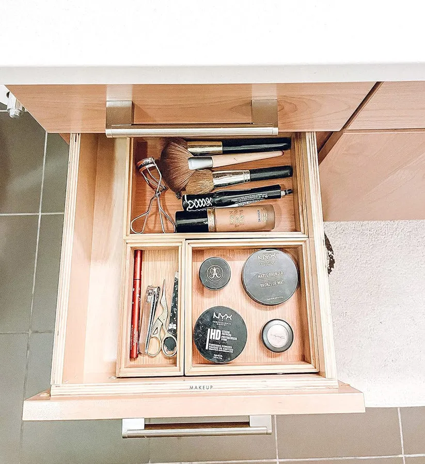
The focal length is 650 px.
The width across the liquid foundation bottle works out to 3 centimeters.
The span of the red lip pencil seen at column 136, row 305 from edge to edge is 1 centimeter.
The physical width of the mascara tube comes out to 2 centimeters.
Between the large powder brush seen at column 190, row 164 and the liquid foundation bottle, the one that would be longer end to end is the large powder brush.
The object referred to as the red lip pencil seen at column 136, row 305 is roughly 13 centimeters long.
